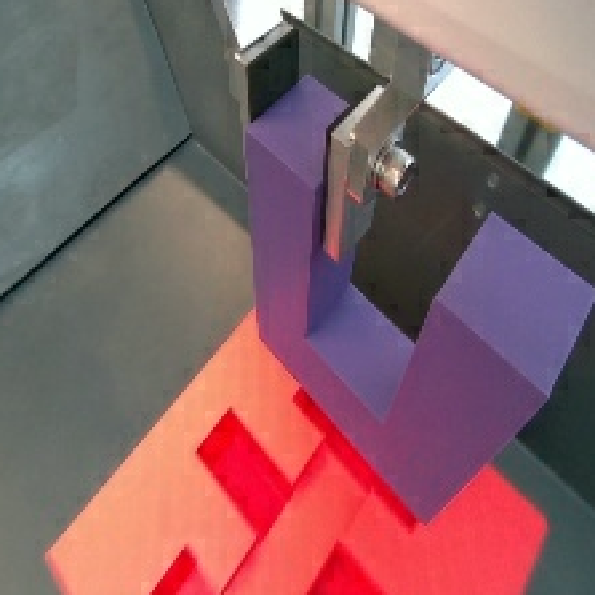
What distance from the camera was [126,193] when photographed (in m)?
0.46

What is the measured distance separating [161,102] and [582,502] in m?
0.50

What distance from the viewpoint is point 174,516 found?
0.894 ft

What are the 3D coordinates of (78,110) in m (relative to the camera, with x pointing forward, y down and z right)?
(0.432, -0.151, -0.235)

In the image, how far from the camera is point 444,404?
0.436ft

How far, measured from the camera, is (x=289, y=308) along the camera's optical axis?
7.05 inches

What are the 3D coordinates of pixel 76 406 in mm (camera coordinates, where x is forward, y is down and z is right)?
(357, 72, -194)

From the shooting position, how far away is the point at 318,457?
0.30m

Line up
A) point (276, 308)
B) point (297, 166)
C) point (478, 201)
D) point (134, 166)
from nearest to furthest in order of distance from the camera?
1. point (297, 166)
2. point (276, 308)
3. point (478, 201)
4. point (134, 166)

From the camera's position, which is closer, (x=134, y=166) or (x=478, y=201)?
(x=478, y=201)

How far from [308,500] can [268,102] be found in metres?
0.21

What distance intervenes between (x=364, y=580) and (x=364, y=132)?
9.23 inches

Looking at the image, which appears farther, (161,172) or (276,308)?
(161,172)

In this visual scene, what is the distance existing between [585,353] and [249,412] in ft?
0.77

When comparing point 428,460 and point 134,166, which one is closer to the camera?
point 428,460

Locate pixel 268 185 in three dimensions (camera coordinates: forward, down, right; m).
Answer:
(0.143, -0.029, -0.010)

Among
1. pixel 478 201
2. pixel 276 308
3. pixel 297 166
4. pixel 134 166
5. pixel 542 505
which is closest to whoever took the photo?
pixel 297 166

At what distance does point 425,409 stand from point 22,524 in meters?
0.33

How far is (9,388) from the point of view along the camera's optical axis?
36.3cm

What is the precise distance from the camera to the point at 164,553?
26.3cm

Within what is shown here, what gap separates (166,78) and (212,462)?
1.125 feet

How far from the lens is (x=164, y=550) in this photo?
264 mm

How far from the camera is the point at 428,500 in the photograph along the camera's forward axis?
0.579 ft
